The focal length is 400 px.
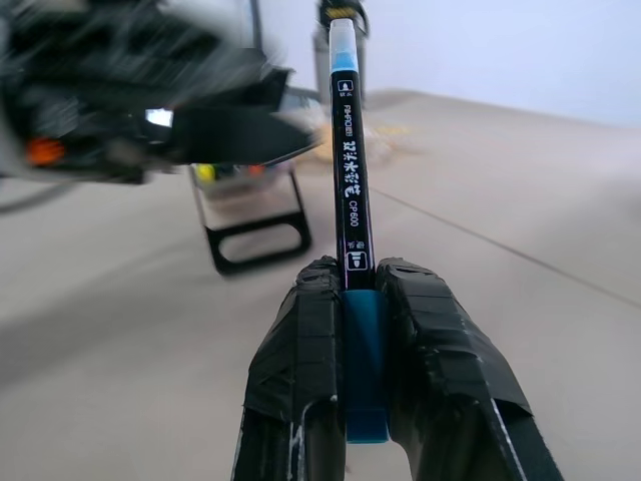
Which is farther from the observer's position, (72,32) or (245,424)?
(72,32)

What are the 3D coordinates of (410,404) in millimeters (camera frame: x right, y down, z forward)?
(15, 26, 63)

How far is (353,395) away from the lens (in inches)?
2.82

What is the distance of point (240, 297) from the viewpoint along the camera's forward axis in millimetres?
256

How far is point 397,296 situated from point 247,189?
0.720 feet

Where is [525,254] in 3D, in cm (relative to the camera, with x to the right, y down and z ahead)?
(14.4, 0.9, 27.3)

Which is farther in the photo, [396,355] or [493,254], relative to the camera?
[493,254]

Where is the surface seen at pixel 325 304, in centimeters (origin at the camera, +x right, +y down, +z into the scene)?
(0.1, 1.2, 7.3)

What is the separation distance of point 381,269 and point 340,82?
2.30 inches

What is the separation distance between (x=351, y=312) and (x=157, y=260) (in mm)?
255

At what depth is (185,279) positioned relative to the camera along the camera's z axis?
0.909 ft

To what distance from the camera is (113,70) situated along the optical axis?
126mm

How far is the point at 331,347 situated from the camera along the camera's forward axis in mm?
62

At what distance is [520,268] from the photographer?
0.858ft

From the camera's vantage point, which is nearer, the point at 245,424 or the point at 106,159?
the point at 245,424

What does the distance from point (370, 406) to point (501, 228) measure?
0.885ft

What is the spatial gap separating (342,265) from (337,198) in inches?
0.73

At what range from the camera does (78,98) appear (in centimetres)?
12.8

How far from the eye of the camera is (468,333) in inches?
2.52

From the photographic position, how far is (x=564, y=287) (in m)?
0.242

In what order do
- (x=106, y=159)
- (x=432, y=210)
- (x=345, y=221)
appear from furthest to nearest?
(x=432, y=210)
(x=106, y=159)
(x=345, y=221)

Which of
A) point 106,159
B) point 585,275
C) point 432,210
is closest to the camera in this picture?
point 106,159

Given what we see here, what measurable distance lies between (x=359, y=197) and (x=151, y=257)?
24.8 cm
